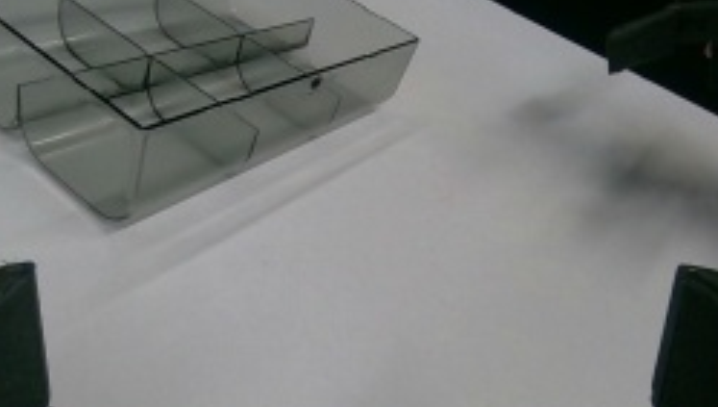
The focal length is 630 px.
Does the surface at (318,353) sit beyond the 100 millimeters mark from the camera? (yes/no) Yes.
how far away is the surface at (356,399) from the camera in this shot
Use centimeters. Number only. 19.4
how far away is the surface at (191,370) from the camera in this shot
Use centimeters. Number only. 17.9
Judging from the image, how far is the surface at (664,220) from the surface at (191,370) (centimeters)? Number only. 29.3
